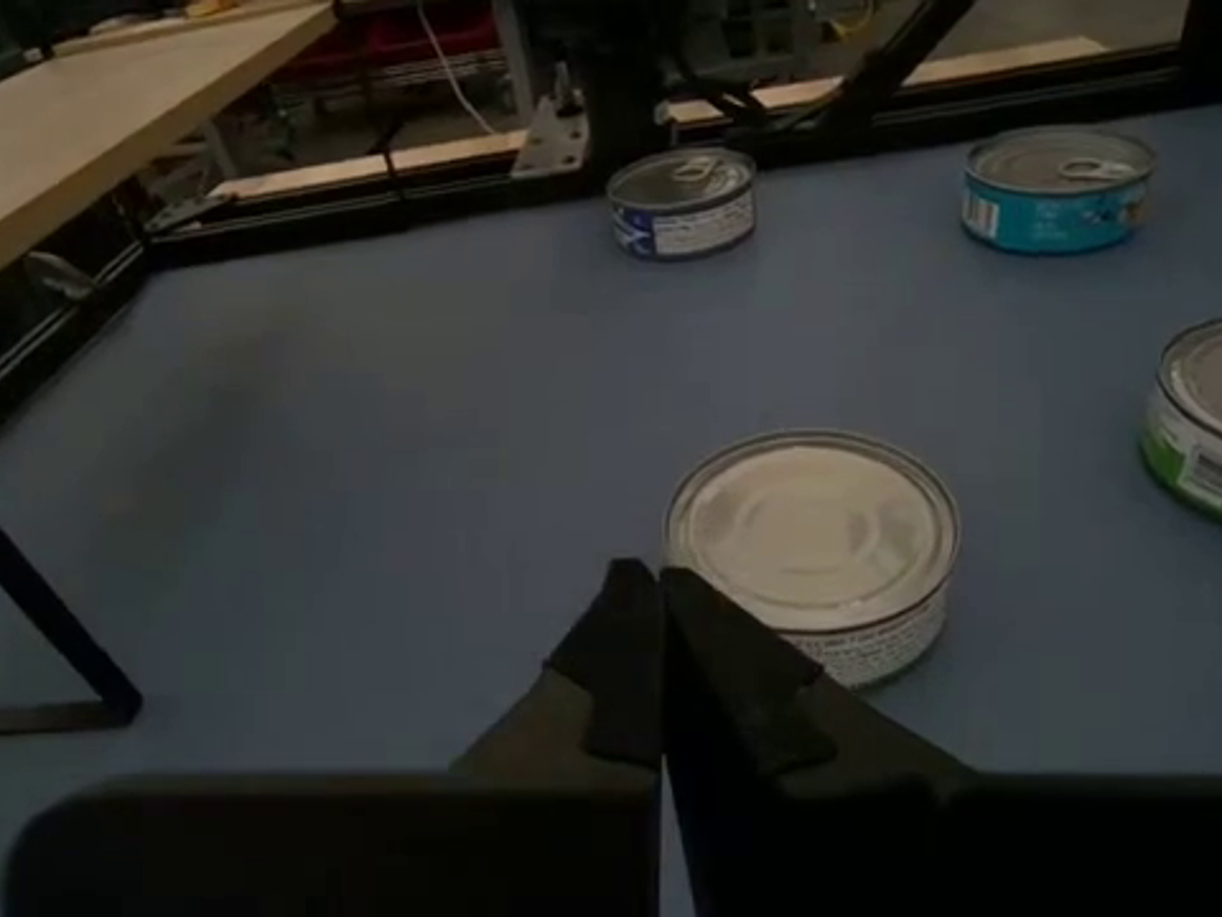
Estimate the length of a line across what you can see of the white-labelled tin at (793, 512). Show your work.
True span ≈ 8.5 cm
Opposite edges: (711, 456), (944, 616)
Apparent span = √((944 - 711)² + (616 - 456)²) = 283 px
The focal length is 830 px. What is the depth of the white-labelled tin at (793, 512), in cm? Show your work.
Depth = focal length × true span / apparent span = 830 × 8.5 / 283 = 24.9 cm
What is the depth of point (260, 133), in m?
3.457
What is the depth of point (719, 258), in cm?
46.0
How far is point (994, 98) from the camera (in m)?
0.527
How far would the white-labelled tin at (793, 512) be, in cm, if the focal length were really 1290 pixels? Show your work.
Depth = focal length × true span / apparent span = 1290 × 8.5 / 283 = 38.7 cm
